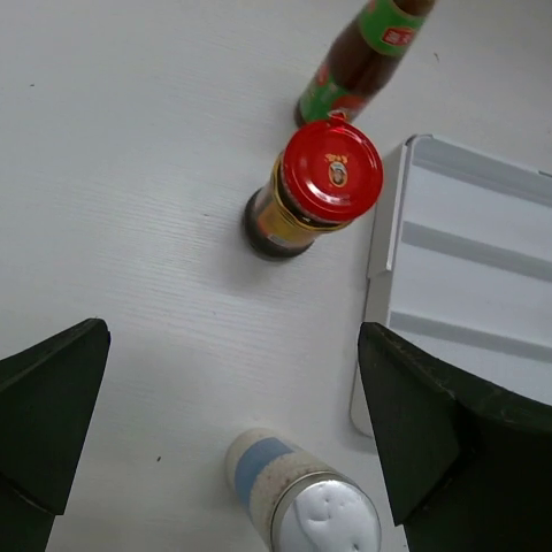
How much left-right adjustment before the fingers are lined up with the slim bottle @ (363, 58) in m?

Probably 0.087 metres to the right.

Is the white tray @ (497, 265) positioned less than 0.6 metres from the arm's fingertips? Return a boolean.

true

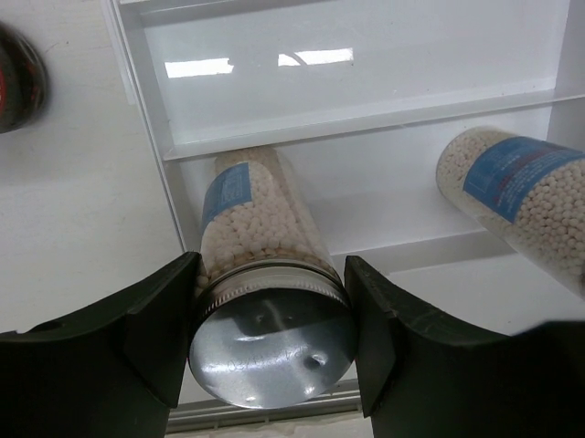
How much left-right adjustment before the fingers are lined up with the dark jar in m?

Probably 0.142 metres to the left.

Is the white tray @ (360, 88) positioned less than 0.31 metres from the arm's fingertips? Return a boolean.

true

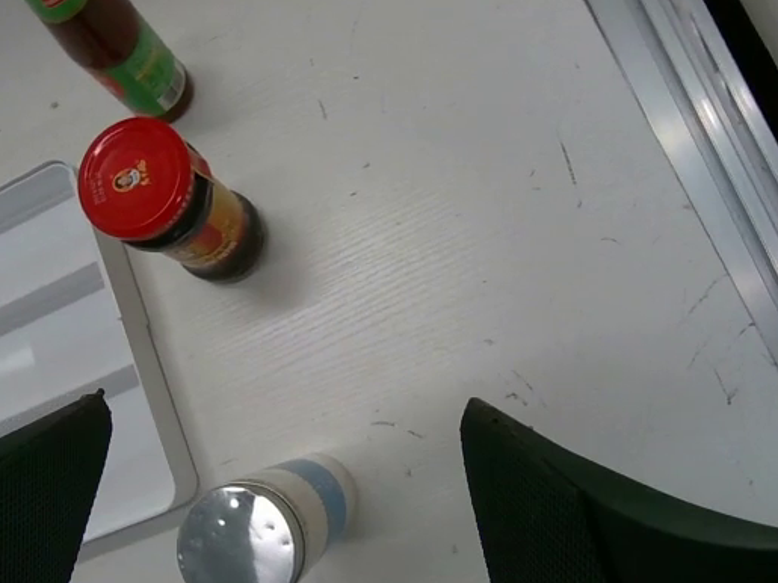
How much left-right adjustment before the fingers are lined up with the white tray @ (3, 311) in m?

Probably 0.239 metres to the left.

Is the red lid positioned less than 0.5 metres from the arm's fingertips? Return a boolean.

true

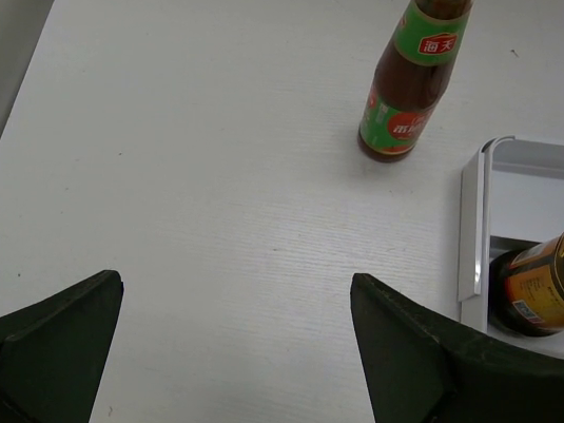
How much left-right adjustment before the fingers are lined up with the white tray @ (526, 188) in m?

Probably 0.244 metres to the right.

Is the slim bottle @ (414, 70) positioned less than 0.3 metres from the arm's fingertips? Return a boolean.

true

